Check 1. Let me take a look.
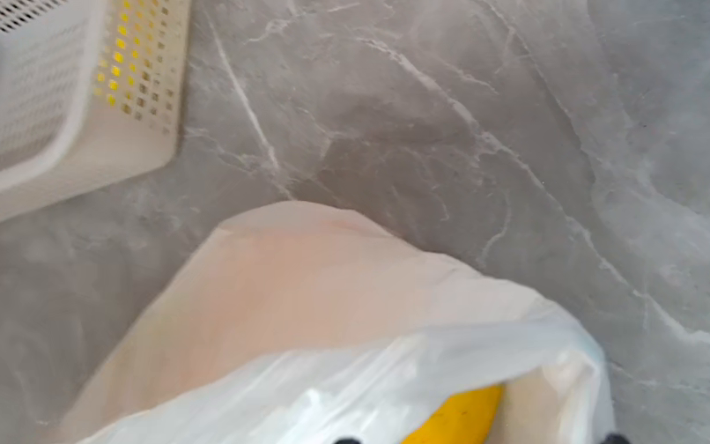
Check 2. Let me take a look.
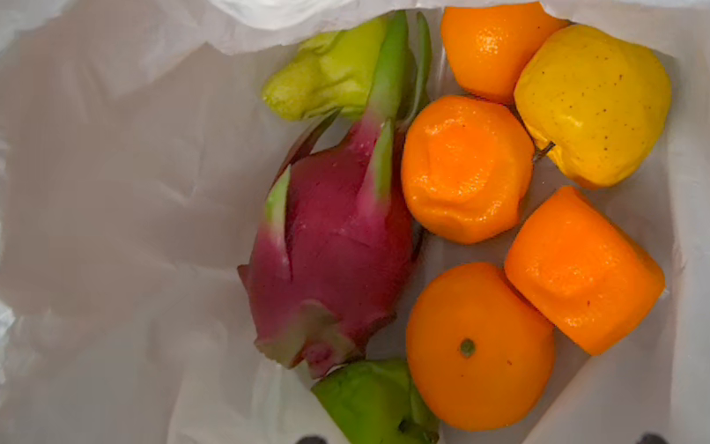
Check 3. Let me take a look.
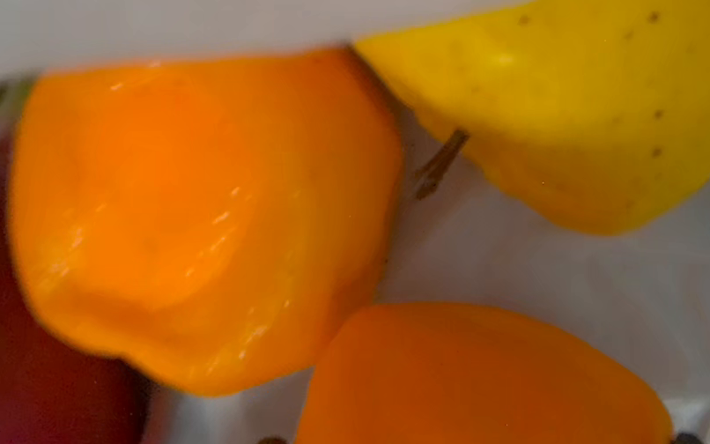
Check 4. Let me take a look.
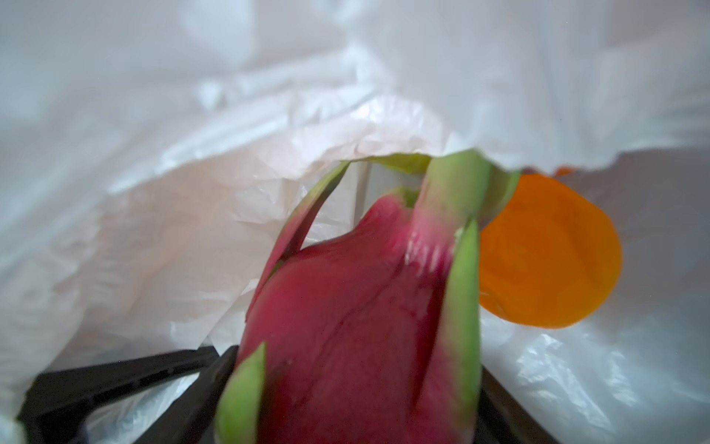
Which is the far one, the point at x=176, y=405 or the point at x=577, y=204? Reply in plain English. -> Probably the point at x=577, y=204.
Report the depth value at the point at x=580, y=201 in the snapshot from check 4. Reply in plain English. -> That's 11 cm.
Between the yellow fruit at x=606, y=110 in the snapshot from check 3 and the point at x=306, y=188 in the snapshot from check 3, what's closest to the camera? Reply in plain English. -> the yellow fruit at x=606, y=110 in the snapshot from check 3
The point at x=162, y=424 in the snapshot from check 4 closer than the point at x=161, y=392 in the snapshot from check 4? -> yes
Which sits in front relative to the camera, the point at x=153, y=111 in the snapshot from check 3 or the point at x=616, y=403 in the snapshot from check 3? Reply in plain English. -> The nearer one is the point at x=616, y=403 in the snapshot from check 3.
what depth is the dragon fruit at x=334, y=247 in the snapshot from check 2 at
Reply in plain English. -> The camera is 30 cm from the dragon fruit at x=334, y=247 in the snapshot from check 2.
